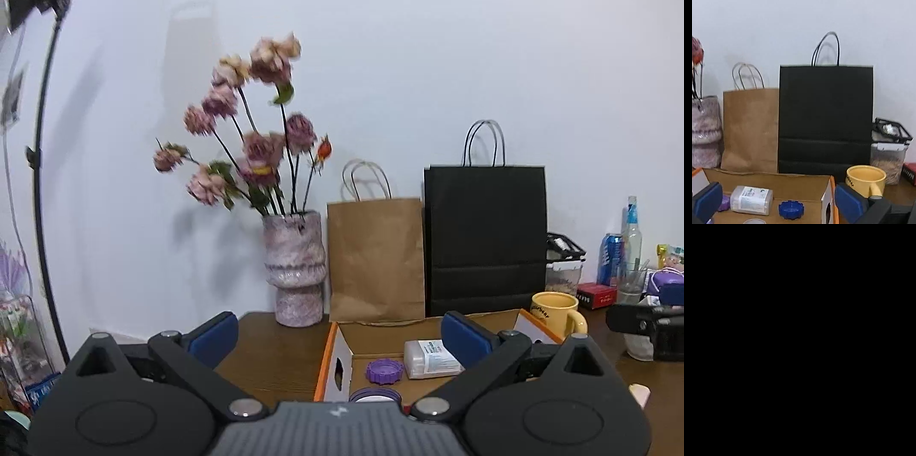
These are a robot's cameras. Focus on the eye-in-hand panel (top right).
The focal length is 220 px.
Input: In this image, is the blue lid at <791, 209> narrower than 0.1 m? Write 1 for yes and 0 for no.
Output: 1
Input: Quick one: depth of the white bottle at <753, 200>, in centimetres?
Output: 43.3 cm
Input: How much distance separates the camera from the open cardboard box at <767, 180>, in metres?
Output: 0.504 m
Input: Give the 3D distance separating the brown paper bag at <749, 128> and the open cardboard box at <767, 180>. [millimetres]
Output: 215 mm
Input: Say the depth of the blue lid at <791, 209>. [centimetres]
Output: 43.0 cm
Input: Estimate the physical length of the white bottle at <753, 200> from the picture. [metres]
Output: 0.089 m
